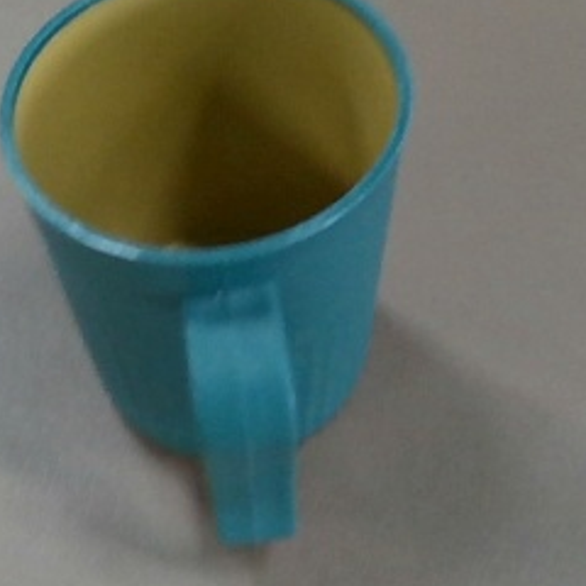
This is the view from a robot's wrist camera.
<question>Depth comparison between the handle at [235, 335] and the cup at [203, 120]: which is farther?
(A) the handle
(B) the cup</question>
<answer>(B)</answer>
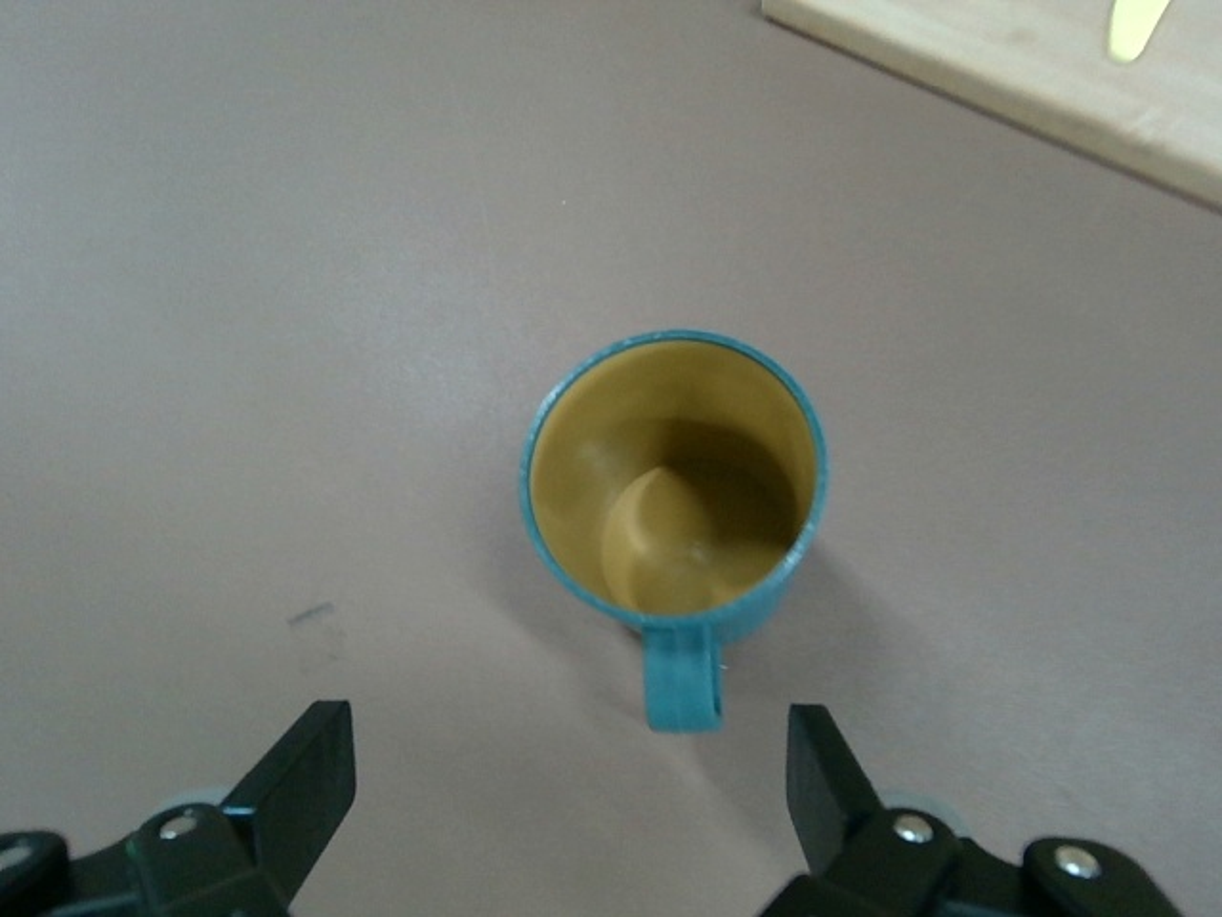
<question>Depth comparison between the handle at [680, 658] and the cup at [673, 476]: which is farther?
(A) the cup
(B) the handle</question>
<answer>(A)</answer>
